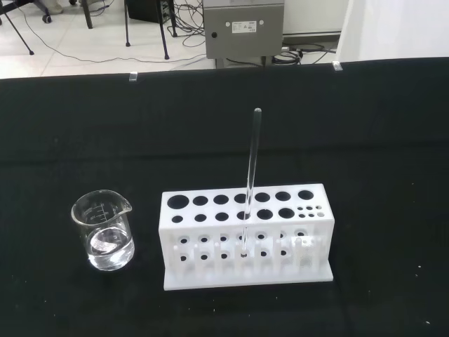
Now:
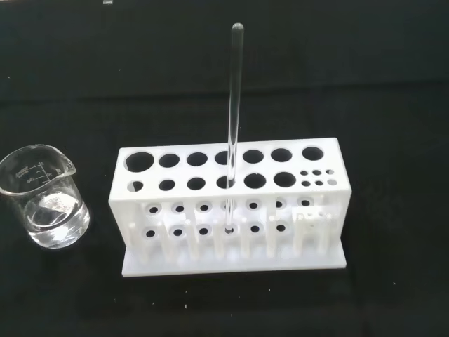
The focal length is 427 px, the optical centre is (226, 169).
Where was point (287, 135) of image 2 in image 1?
[284, 184]
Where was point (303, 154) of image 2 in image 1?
[299, 195]
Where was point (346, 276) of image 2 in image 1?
[333, 287]
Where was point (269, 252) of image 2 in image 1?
[275, 270]
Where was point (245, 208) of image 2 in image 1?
[255, 239]
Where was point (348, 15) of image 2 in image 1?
[327, 90]
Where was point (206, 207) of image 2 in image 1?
[224, 238]
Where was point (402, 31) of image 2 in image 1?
[370, 103]
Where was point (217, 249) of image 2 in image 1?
[236, 268]
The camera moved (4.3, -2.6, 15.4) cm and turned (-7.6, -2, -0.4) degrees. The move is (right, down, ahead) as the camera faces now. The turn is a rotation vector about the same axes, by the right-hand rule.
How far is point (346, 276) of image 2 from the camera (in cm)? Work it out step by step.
Match in image 1: (333, 287)
Lens distortion: small
Corrected for the turn = (333, 287) rotated by (7.6, 2, 0.4) degrees = (345, 229)
Disparity in y = 229 - 276 = -47 px
Pixels from centre = 229 - 169 = 60 px
Depth = (focal length × move down - pixels from centre × move ahead) / disparity = (427 × (-2.6) - 60 × 15.4) / (-47) = (-1110.2 - 924) / (-47) = -2034.2 / (-47) = 43.3 cm
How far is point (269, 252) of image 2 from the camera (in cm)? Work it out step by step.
Match in image 1: (275, 270)
Lens distortion: small
Corrected for the turn = (275, 270) rotated by (7.6, 2, 0.4) degrees = (288, 212)
Disparity in y = 212 - 252 = -40 px
Pixels from centre = 212 - 169 = 43 px
Depth = (focal length × move down - pixels from centre × move ahead) / disparity = (427 × (-2.6) - 43 × 15.4) / (-40) = (-1110.2 - 662.2) / (-40) = -1772.4 / (-40) = 44.3 cm
